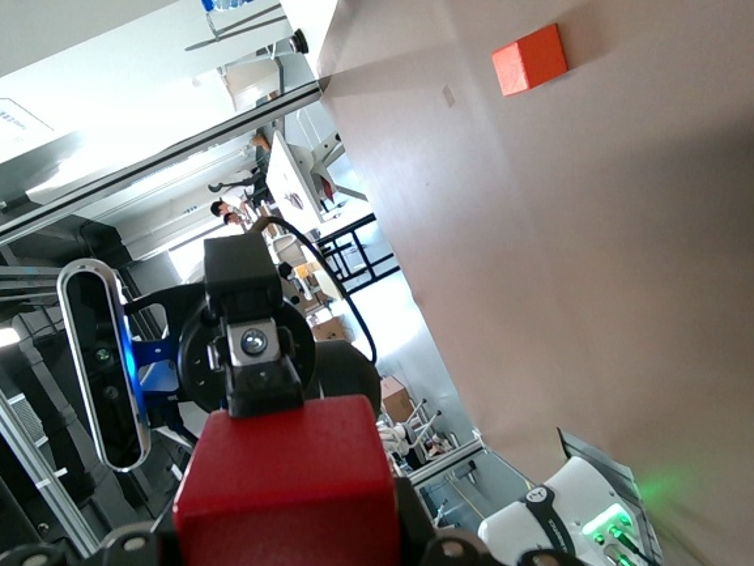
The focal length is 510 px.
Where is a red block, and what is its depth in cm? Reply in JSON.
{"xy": [528, 62], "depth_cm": 50.6}
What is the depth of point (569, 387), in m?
0.830
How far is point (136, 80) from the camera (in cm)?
291.5
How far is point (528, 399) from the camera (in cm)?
101.8
